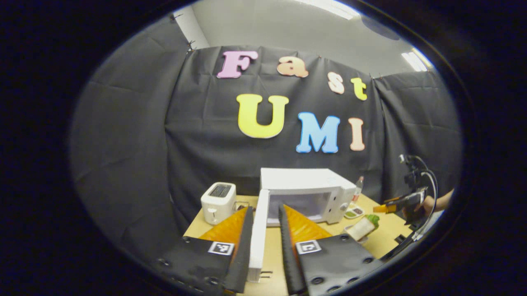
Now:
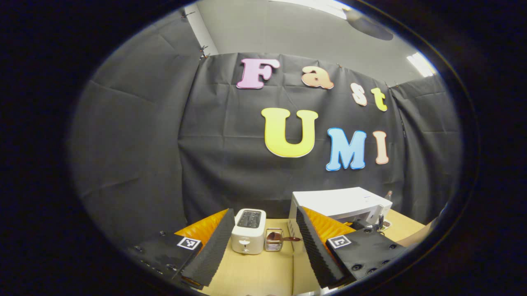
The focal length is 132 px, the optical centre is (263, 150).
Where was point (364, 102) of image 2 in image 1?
[341, 91]
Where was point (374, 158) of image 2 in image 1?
[349, 143]
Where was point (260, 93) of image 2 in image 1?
[237, 81]
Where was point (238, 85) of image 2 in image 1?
[218, 75]
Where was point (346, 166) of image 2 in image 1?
[317, 149]
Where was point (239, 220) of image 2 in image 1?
[211, 191]
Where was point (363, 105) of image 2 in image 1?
[339, 92]
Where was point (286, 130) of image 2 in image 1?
[258, 113]
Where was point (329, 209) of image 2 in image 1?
[285, 182]
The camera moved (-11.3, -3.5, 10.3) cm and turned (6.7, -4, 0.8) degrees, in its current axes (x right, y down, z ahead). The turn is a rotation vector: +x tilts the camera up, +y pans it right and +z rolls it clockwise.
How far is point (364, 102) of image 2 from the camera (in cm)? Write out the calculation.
Match in image 1: (341, 91)
Lens distortion: too large to triangulate
Depth by eye ≈ 78.7 cm
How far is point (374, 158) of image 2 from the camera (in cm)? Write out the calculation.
Match in image 1: (349, 143)
Lens distortion: too large to triangulate
Depth by eye ≈ 77.4 cm
